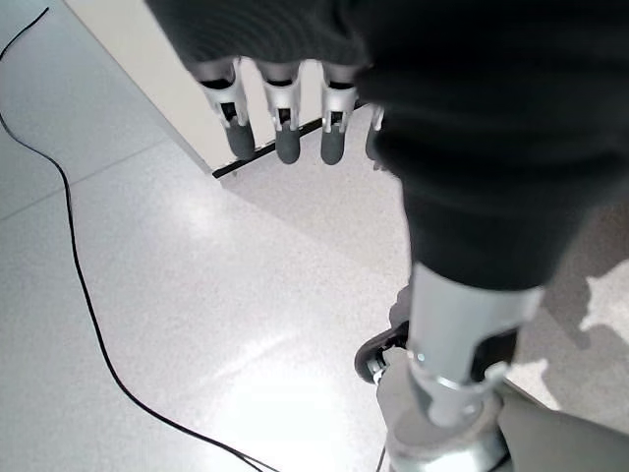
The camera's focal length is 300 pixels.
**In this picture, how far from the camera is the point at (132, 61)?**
404 millimeters

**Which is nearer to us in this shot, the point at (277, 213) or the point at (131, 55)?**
the point at (131, 55)

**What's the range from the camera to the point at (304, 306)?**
540 millimeters

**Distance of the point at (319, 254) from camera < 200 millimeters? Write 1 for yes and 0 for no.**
0

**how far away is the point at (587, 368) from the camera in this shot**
454 millimeters

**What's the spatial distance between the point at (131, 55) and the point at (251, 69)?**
164 millimeters

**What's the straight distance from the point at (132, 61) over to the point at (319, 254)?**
390 millimeters

